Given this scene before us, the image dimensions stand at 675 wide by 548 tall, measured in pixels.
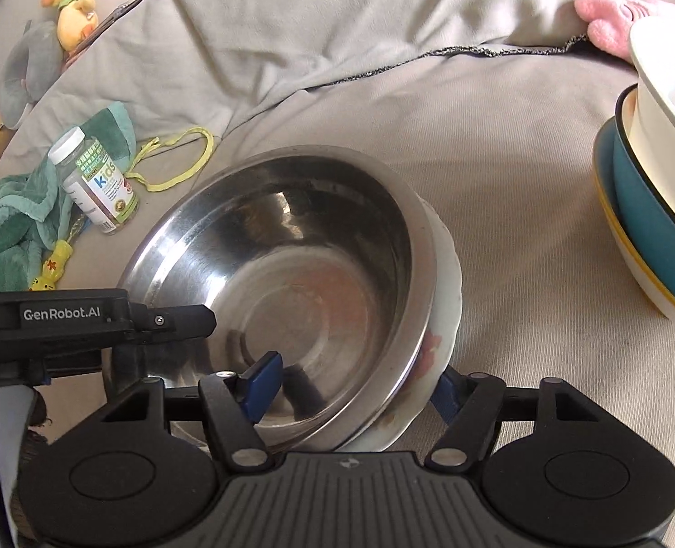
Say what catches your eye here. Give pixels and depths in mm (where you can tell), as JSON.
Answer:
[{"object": "vitamin bottle", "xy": [100, 181], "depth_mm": 359}, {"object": "green cloth", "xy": [18, 217]}, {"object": "duck toy", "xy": [73, 13]}, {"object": "blue bowl", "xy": [652, 208]}]

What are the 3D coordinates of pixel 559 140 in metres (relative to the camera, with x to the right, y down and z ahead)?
(0.175, -0.108, 0.211)

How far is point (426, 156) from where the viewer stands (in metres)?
0.25

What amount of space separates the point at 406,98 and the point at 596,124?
0.624 ft

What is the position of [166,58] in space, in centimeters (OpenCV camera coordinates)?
(-29.3, -36.3, 43.1)

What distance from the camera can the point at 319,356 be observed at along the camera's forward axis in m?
0.15

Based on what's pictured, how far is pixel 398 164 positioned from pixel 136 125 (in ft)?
1.86

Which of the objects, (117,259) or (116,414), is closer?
(116,414)

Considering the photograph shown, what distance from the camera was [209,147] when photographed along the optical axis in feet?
1.51

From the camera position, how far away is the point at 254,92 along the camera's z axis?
1.565 ft

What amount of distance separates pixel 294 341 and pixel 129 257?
0.33 m

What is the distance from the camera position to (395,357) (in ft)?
0.31

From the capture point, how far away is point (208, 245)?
0.578 feet

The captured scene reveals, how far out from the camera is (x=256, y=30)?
39.1 centimetres

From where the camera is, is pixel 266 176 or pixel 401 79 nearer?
pixel 266 176

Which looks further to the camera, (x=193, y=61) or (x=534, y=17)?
(x=193, y=61)

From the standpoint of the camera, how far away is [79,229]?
448 mm

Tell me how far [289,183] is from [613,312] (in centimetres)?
18.6
